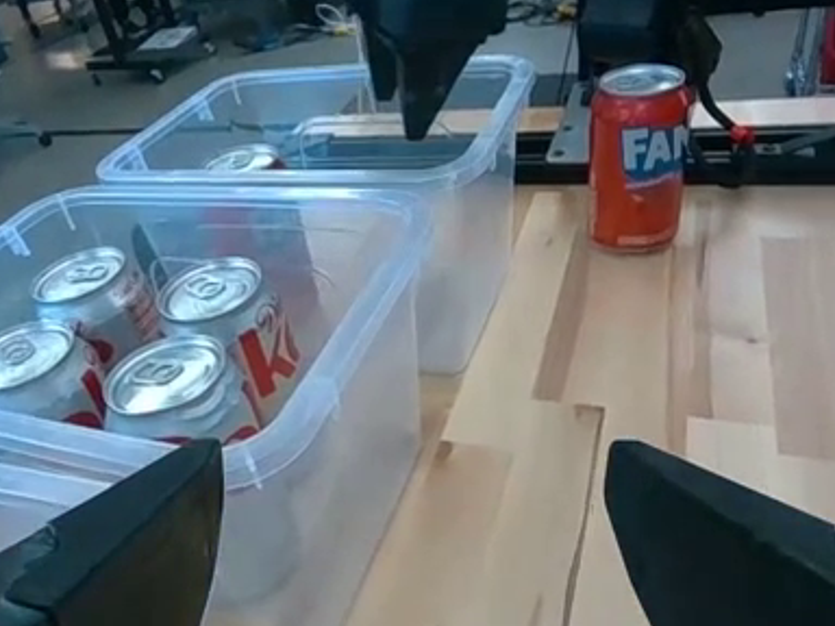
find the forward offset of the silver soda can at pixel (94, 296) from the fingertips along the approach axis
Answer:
~26.5 centimeters.
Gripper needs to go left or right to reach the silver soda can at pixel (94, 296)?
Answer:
Left.
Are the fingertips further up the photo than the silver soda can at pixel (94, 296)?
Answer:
No.
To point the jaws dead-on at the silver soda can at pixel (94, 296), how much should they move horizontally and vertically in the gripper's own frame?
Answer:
Left by 15.0 centimeters and down by 4.8 centimeters.
